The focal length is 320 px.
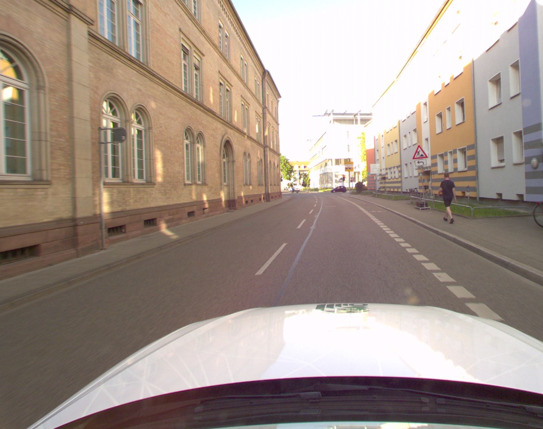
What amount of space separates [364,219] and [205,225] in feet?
22.3

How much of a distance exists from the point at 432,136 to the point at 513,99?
10281 millimetres

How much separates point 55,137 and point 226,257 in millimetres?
4775

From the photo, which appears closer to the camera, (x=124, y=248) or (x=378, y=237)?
(x=378, y=237)

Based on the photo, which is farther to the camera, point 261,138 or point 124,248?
point 261,138

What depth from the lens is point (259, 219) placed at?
16.0 metres

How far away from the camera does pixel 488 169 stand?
13475mm

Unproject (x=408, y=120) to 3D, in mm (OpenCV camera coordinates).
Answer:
(12681, -8525, 26914)

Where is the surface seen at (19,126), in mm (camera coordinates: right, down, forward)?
(-5319, -1942, 8084)

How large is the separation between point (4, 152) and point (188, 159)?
9.39 meters

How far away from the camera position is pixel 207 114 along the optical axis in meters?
18.5

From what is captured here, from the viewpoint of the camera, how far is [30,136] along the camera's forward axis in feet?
26.2

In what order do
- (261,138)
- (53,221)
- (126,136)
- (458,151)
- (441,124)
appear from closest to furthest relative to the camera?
(53,221), (126,136), (458,151), (441,124), (261,138)

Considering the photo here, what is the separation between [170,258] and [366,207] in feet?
46.3

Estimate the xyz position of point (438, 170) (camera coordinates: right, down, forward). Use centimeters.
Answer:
(1168, -299, 2026)

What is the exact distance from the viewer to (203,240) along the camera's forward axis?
10.9 m

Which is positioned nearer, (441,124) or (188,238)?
(188,238)

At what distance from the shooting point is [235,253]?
7.91m

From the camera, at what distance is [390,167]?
3458 cm

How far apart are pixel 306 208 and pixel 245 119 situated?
10.4 metres

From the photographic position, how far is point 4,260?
7.38 meters

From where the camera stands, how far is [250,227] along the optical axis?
42.5ft

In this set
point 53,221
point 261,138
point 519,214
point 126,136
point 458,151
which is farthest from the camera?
point 261,138
